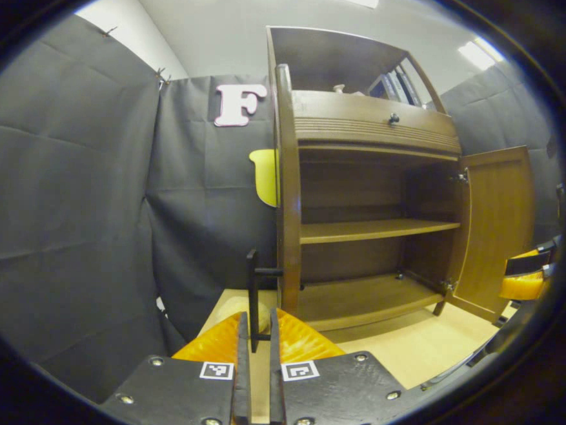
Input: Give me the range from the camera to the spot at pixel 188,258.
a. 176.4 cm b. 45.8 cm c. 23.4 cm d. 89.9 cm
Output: d
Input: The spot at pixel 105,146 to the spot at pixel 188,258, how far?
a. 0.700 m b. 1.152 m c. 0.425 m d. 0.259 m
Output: a
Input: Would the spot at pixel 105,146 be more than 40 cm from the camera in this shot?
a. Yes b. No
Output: a
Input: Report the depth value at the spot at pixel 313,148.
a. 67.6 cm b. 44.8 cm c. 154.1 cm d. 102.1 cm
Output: b
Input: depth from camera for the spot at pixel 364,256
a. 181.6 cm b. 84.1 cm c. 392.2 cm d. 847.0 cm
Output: b
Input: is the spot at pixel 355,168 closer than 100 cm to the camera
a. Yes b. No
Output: a
